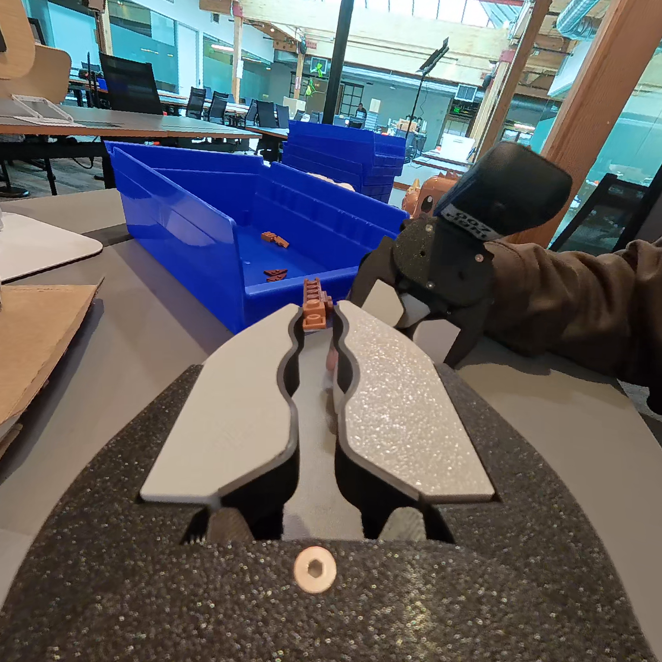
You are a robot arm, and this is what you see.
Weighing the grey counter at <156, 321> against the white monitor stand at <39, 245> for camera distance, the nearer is the grey counter.
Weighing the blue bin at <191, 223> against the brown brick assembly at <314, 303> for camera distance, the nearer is the brown brick assembly.
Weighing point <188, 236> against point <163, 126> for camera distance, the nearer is point <188, 236>.
